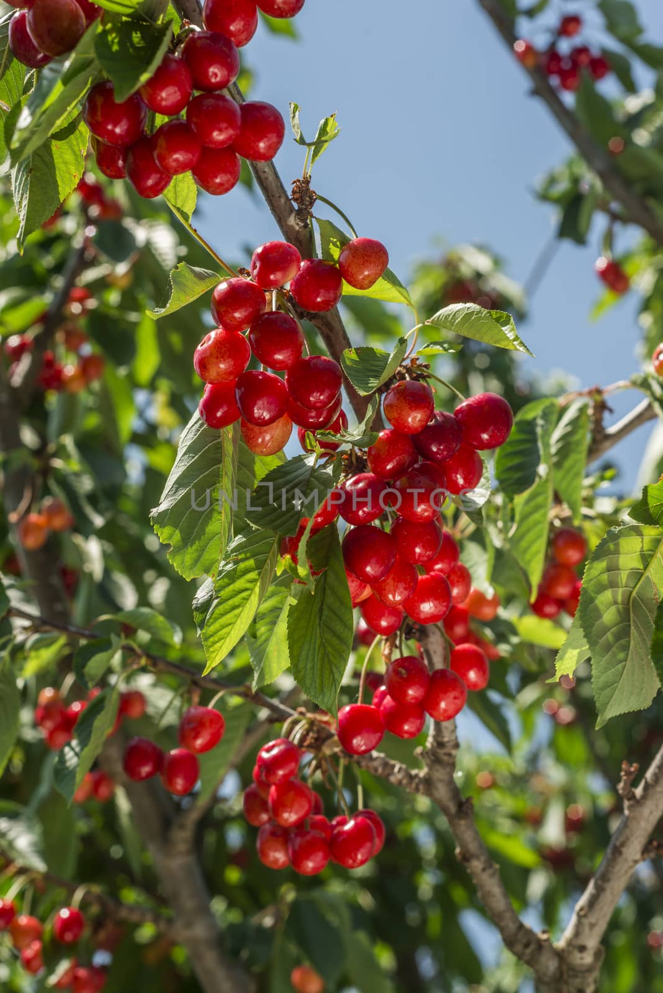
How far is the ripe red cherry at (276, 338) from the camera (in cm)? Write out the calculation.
Edges: (275, 311), (275, 372)
True span ≈ 2.0 cm
Apparent span = 372 − 311 = 61 px
Focal length ≈ 3370 px
Depth = focal length × true span ÷ apparent span = 3370 × 2.0 ÷ 61 = 110.5 cm
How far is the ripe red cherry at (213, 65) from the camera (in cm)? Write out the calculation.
Edges: (210, 32), (210, 92)
True span ≈ 2.0 cm
Apparent span = 92 − 32 = 60 px
Depth = focal length × true span ÷ apparent span = 3370 × 2.0 ÷ 60 = 112.3 cm
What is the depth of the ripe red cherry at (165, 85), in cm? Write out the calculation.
Edges: (184, 63), (149, 109)
True span ≈ 1.9 cm
Apparent span = √((184 − 149)² + (109 − 63)²) = 58 px
Depth = focal length × true span ÷ apparent span = 3370 × 1.9 ÷ 58 = 110.4 cm
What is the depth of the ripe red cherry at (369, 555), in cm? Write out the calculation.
Edges: (369, 525), (369, 585)
True span ≈ 2.0 cm
Apparent span = 585 − 525 = 60 px
Depth = focal length × true span ÷ apparent span = 3370 × 2.0 ÷ 60 = 112.3 cm
